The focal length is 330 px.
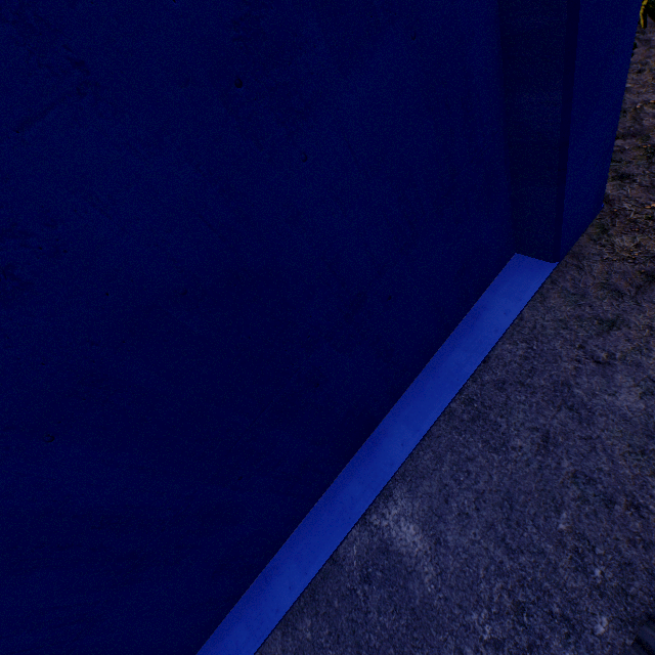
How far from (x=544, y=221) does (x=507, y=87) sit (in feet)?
4.85

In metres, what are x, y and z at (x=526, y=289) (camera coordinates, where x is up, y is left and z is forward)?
(0.47, -2.43, 3.99)

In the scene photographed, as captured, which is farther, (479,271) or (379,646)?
(479,271)

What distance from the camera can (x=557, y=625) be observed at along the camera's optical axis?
8.54 feet

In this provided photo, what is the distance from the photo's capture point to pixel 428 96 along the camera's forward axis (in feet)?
7.48

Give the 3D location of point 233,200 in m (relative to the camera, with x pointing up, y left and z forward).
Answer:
(0.69, 0.51, 1.78)

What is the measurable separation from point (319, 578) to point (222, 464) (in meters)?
2.04

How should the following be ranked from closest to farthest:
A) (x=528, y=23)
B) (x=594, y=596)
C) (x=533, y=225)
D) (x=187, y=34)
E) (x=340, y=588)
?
1. (x=187, y=34)
2. (x=528, y=23)
3. (x=594, y=596)
4. (x=340, y=588)
5. (x=533, y=225)

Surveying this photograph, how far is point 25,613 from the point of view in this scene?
2119mm

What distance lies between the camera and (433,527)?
3.31 m

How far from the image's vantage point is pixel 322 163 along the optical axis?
2008 mm

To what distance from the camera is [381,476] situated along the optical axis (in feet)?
12.3

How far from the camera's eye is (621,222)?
3.88 m

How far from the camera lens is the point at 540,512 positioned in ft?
9.77

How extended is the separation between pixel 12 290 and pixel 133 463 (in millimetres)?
1274

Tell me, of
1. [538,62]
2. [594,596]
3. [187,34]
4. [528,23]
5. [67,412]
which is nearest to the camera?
[187,34]

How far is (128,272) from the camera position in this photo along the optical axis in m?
1.62

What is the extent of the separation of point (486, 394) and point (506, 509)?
3.70 ft

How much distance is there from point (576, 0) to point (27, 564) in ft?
15.9

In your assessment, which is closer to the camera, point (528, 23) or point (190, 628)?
point (528, 23)

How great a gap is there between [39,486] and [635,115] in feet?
24.4

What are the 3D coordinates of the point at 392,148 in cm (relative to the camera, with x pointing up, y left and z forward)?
(125, -45, 229)

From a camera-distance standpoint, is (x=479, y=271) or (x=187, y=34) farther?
(x=479, y=271)
